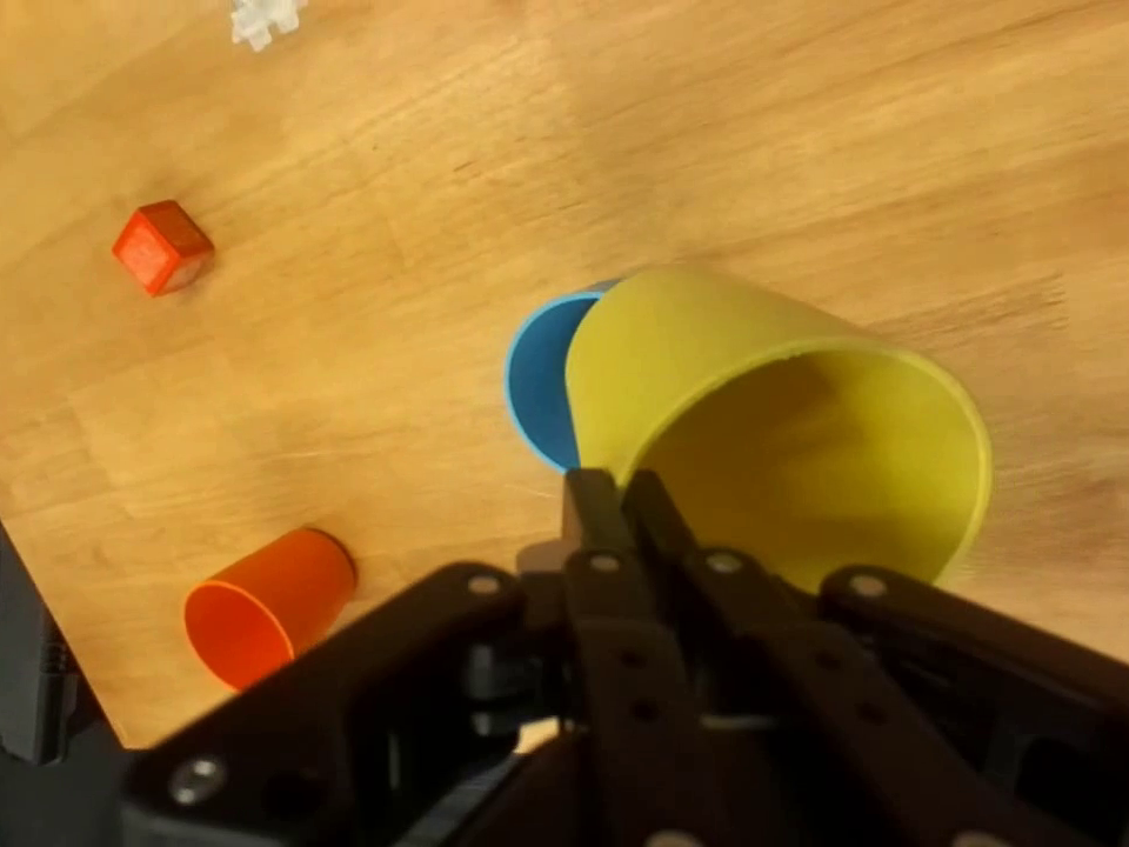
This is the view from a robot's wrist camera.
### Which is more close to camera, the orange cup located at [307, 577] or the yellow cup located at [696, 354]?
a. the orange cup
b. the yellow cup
b

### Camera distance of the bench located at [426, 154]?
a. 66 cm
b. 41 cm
b

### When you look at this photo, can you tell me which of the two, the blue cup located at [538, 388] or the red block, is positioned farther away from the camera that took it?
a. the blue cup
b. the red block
b

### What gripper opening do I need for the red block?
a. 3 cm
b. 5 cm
b

